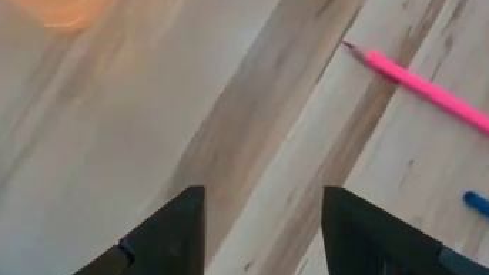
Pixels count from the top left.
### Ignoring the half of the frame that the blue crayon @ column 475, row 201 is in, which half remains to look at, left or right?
left

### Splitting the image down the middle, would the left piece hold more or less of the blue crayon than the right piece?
less

